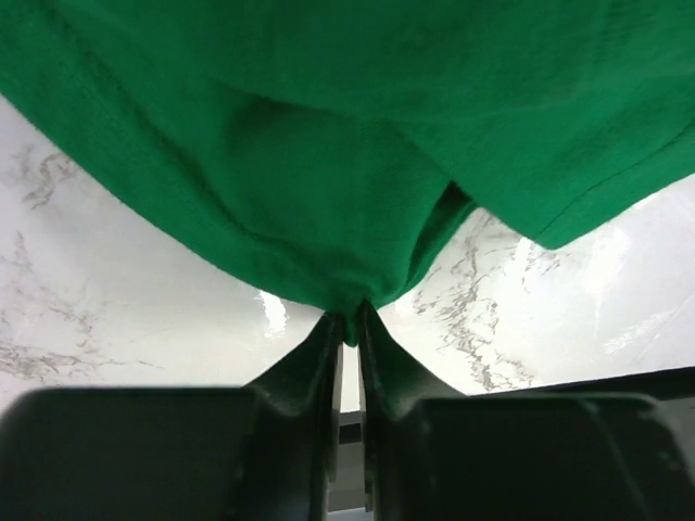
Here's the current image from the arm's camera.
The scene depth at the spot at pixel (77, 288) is 12.8 centimetres.
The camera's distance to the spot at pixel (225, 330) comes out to 15.2 centimetres.
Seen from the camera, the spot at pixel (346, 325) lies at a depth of 13.9 centimetres.
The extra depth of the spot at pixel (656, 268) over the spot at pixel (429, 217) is 4.1 centimetres.
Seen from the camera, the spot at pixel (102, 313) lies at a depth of 13.8 centimetres.
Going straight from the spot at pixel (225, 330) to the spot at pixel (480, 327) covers 9.9 centimetres.
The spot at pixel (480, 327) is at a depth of 17.1 centimetres.
